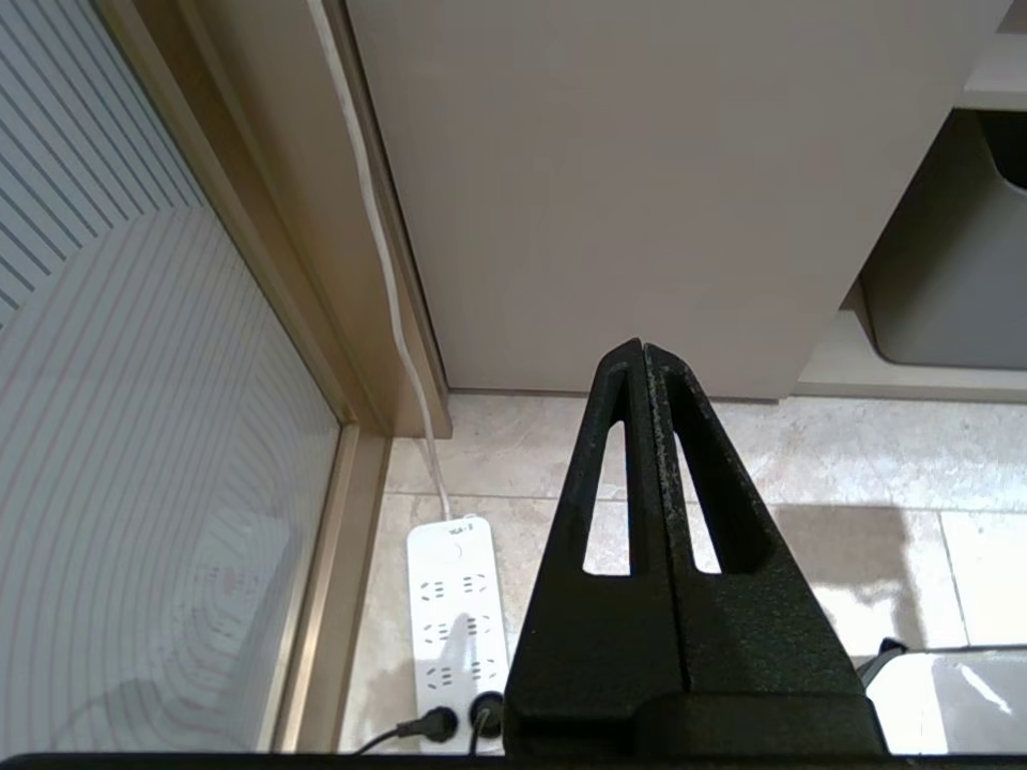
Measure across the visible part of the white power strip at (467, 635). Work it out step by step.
Real span: about 9.1 cm
Endpoints: (413, 640), (505, 632)
Span in the image = sqrt((505 - 413)^2 + (640 - 632)^2) = 92 px
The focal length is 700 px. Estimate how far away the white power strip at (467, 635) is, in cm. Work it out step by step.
Depth = focal length * real span / span in the image = 700 * 9.1 / 92 = 69.2 cm
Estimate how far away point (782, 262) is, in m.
0.62
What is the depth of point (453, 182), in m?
0.54
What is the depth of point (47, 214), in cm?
29.4
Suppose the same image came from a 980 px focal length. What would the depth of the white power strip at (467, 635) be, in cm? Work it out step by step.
Depth = focal length * real span / span in the image = 980 * 9.1 / 92 = 96.9 cm
